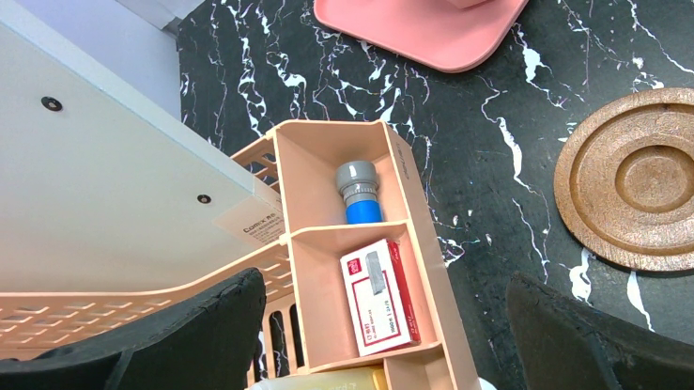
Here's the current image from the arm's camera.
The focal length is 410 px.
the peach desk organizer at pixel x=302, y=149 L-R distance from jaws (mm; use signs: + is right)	-62
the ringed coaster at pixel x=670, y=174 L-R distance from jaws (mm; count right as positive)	+162
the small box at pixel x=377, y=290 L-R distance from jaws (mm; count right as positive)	-6
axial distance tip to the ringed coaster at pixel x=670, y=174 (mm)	88
